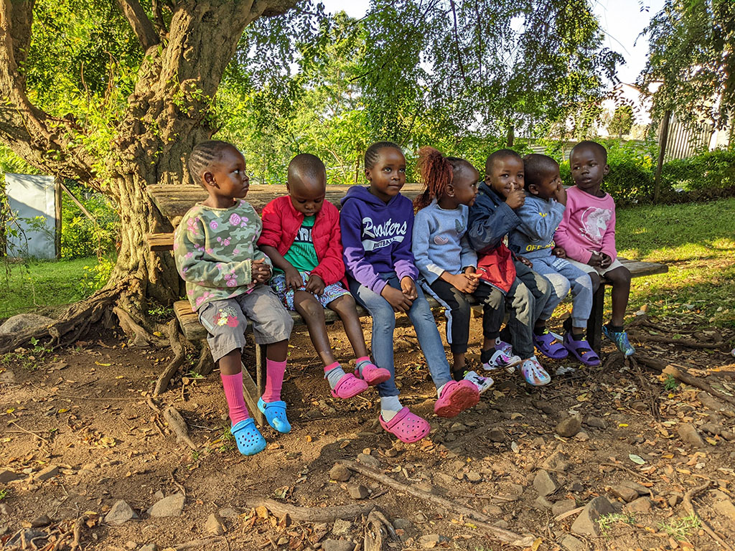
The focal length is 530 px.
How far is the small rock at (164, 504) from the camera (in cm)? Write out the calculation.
Edge pixels: (147, 512), (185, 500)
Physical size: about 18.9 cm
Apparent size = sqrt((185 - 147)^2 + (512 - 500)^2) = 40 px
Depth = focal length * physical size / apparent size = 530 * 18.9 / 40 = 250.4 cm
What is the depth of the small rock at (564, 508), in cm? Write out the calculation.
Edge pixels: (551, 511), (575, 501)
Physical size: about 11.9 cm
Apparent size = sqrt((575 - 551)^2 + (511 - 501)^2) = 26 px
Depth = focal length * physical size / apparent size = 530 * 11.9 / 26 = 242.6 cm
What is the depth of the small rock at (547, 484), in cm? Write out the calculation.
Edge pixels: (536, 472), (552, 494)
Physical size: about 13.2 cm
Apparent size = sqrt((552 - 536)^2 + (494 - 472)^2) = 27 px
Depth = focal length * physical size / apparent size = 530 * 13.2 / 27 = 259.1 cm
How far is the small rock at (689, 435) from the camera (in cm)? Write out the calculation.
Edge pixels: (681, 423), (699, 448)
Physical size: about 17.1 cm
Apparent size = sqrt((699 - 681)^2 + (448 - 423)^2) = 31 px
Depth = focal length * physical size / apparent size = 530 * 17.1 / 31 = 292.4 cm
